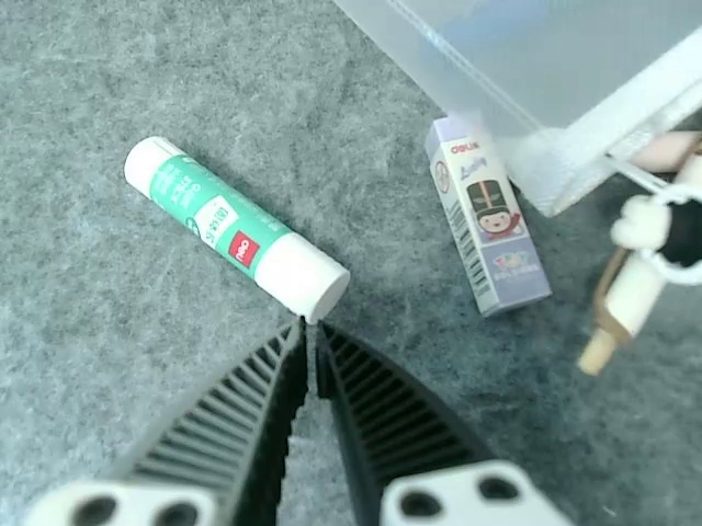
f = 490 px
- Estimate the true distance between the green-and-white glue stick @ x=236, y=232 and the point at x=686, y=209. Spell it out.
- Thirteen centimetres.
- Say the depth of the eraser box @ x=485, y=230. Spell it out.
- Sixteen centimetres.
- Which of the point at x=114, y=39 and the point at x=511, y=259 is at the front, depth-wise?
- The point at x=511, y=259.
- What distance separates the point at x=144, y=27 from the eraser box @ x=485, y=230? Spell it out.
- Sixteen centimetres.
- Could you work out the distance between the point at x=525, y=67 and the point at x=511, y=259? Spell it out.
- Seven centimetres.
